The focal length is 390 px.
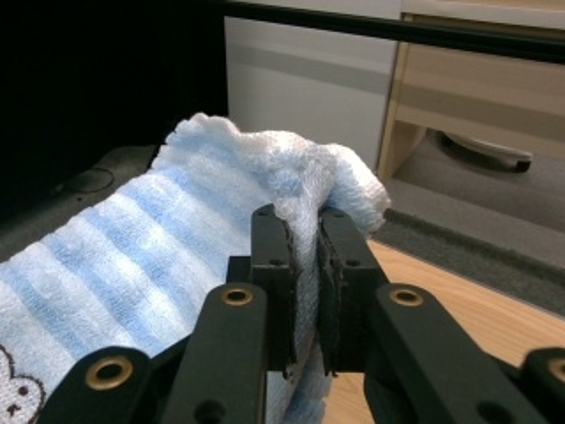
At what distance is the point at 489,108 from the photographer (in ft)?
3.92

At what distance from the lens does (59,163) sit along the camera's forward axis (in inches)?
56.86

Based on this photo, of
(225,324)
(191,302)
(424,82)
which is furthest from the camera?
(424,82)

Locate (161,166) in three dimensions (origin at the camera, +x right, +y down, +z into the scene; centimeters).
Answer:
(-5.5, -2.1, 17.3)

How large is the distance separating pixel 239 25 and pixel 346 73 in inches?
18.35

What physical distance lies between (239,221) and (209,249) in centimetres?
1.5

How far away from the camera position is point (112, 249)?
0.446 ft

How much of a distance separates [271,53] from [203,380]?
1534 mm

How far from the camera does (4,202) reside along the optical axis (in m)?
1.33

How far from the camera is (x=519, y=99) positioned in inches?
45.00

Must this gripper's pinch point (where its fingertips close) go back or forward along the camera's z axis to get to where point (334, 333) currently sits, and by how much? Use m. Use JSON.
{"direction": "back", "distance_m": 0.031}

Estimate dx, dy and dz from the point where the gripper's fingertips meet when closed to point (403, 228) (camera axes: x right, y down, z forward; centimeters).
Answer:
(43.5, 5.4, 130.6)

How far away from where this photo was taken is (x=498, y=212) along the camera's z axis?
1448mm

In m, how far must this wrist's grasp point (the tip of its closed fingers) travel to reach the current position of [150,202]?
0.07

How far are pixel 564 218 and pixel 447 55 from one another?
755 millimetres

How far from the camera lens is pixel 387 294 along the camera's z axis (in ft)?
0.23

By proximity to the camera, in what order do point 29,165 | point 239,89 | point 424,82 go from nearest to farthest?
1. point 424,82
2. point 29,165
3. point 239,89

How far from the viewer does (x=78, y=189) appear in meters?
1.57

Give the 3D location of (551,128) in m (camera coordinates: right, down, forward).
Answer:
(0.776, -0.243, 1.138)

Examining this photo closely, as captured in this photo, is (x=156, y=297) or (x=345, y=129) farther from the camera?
(x=345, y=129)

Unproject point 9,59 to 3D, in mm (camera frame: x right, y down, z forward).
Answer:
(-861, -482, 1160)

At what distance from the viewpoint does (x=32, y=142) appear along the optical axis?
52.09 inches

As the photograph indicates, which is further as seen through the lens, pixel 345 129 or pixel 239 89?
pixel 239 89

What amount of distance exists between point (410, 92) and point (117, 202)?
1.31 metres

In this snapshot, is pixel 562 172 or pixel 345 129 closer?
pixel 345 129

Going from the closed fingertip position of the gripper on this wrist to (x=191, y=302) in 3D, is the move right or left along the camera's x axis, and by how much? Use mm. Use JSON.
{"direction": "left", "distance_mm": 33}

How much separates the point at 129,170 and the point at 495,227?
1.48 meters
